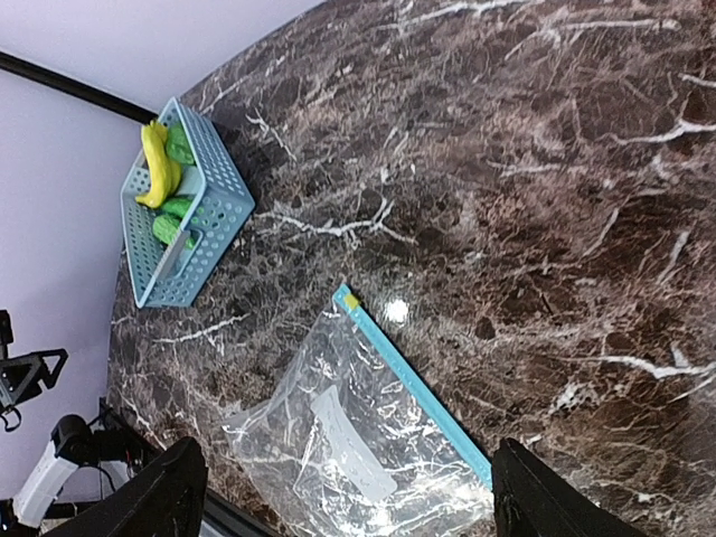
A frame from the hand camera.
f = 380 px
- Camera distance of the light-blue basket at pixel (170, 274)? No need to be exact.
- About 45 centimeters.
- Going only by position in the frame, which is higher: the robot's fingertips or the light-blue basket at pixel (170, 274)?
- The light-blue basket at pixel (170, 274).
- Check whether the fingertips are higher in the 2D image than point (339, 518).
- Yes.
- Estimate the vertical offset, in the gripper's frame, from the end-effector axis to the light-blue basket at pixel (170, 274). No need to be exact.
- 11 centimeters down.
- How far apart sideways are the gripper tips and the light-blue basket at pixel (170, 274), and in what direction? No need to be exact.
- 23 centimeters left.
